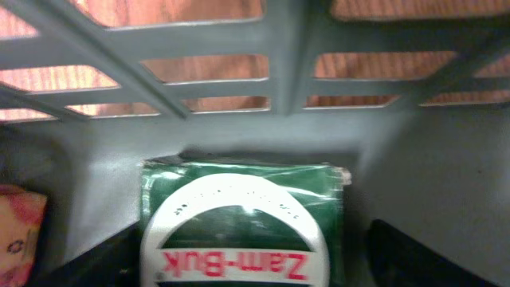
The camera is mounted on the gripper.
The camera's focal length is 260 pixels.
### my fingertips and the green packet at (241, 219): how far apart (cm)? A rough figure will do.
~2 centimetres

